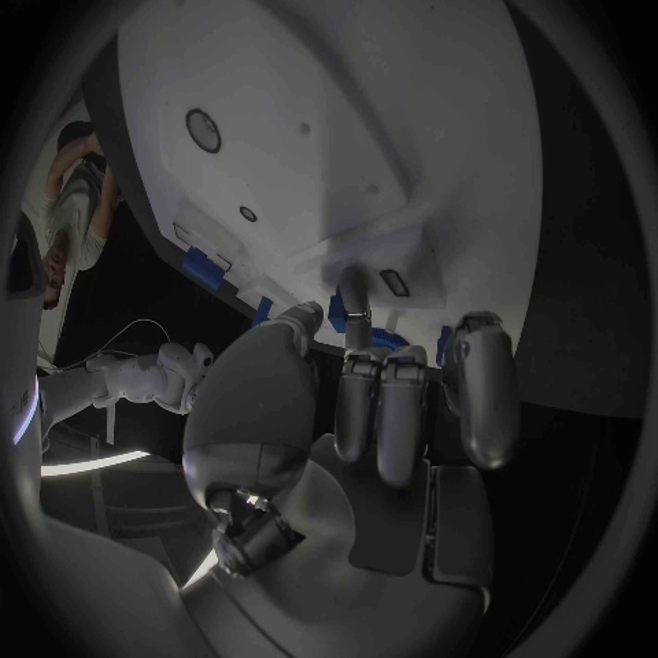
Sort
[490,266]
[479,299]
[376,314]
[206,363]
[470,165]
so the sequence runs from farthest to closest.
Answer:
[206,363]
[376,314]
[479,299]
[490,266]
[470,165]

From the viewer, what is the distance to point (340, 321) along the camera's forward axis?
0.126 meters

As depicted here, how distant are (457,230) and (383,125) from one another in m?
0.047

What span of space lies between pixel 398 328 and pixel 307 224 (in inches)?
5.11

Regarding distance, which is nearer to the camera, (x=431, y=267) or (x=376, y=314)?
(x=431, y=267)

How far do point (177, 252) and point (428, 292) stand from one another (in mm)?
464

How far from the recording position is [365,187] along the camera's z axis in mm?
63

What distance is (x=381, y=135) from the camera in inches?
1.91

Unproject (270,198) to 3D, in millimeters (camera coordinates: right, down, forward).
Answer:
(-32, -55, 85)

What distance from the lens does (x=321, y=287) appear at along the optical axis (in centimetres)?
15.6

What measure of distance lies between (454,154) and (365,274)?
0.076 metres

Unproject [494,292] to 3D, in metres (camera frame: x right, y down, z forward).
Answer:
(0.092, -0.017, 0.081)

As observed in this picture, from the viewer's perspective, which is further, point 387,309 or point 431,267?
point 387,309

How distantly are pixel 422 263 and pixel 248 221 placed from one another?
0.110 m

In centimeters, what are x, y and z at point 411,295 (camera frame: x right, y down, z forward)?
(5.0, -1.7, 10.9)

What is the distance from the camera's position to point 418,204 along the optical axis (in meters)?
0.067

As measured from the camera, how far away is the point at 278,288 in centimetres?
22.0

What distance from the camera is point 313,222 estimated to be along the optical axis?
0.092 metres

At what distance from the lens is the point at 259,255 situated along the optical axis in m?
0.171

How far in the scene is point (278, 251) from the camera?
0.133m

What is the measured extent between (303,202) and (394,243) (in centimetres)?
4.6

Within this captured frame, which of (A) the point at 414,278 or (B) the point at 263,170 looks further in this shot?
(A) the point at 414,278

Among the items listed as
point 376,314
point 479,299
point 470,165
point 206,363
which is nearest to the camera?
point 470,165
